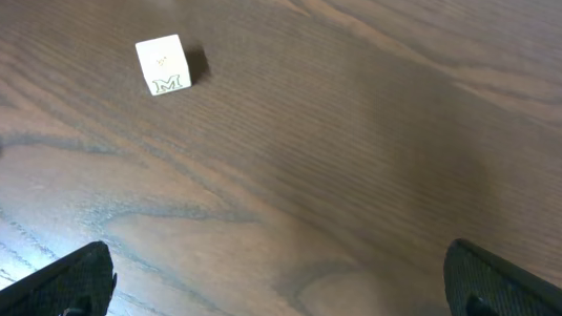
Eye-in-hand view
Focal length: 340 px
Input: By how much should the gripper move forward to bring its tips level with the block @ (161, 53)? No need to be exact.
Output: 7 inches.
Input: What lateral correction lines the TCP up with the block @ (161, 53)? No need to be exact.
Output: About 3 inches to the left.
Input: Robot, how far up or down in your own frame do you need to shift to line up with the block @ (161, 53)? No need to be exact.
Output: Approximately 1 inch up.
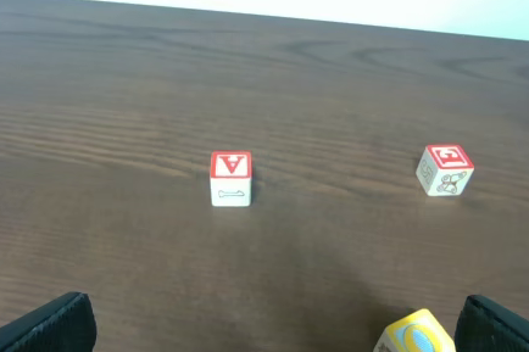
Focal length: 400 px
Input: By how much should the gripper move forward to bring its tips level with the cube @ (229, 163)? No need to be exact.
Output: 8 inches.
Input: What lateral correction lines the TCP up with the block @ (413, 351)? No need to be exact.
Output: About 3 inches to the right.
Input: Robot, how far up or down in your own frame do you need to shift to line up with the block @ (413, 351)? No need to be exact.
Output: Approximately 4 inches down.
